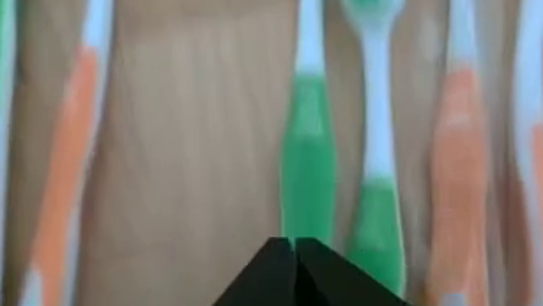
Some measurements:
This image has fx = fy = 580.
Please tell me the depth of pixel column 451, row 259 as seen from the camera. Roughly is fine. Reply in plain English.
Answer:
The camera sees pixel column 451, row 259 at a depth of 13 centimeters.
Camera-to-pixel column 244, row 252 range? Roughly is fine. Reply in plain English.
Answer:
Pixel column 244, row 252 sits 13 centimeters from the camera.
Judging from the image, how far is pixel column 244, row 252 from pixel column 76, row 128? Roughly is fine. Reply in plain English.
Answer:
Pixel column 244, row 252 and pixel column 76, row 128 are 5 centimeters apart.
